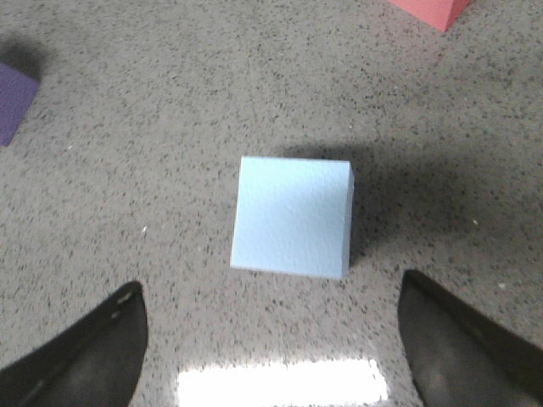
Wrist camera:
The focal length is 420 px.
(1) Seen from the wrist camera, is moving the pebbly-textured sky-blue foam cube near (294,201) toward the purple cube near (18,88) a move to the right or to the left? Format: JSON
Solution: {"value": "left"}
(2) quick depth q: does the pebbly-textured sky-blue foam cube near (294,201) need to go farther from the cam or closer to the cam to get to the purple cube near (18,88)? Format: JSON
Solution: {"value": "farther"}
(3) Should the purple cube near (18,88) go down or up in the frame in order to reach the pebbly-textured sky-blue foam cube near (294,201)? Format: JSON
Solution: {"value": "down"}
